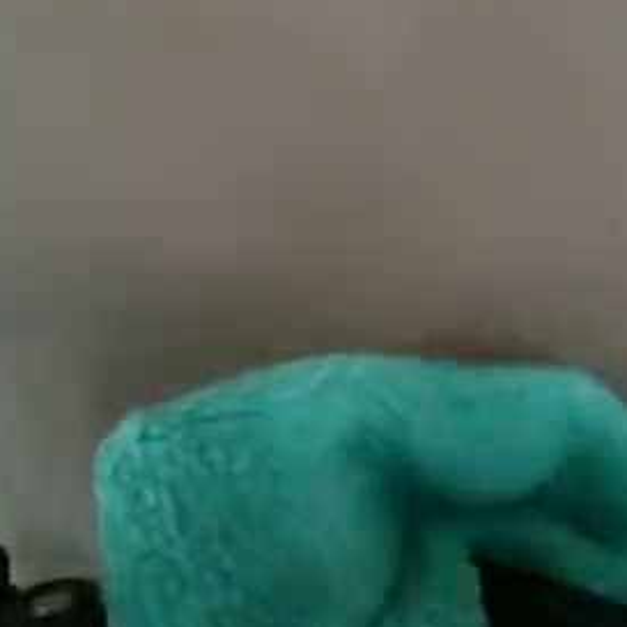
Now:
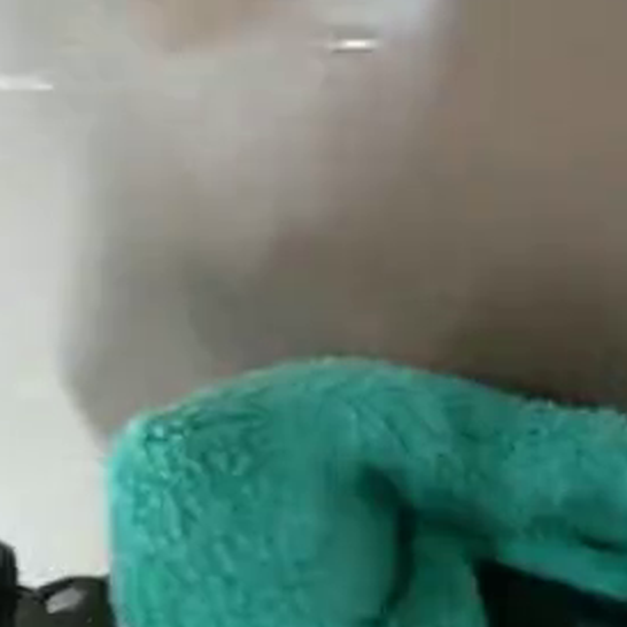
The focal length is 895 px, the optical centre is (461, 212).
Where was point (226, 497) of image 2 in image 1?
moved
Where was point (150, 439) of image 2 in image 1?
moved
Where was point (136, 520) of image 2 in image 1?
moved
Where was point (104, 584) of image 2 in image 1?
on the gripper
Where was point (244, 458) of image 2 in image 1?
moved
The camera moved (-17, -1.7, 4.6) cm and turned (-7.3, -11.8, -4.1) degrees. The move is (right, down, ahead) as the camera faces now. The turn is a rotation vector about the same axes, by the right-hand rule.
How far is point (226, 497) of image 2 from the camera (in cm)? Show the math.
Same point in image 1: it moved, so can't triangulate
Estimated depth ≈ 9.8 cm
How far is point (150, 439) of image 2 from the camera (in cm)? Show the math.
Same point in image 1: it moved, so can't triangulate
Estimated depth ≈ 10.1 cm
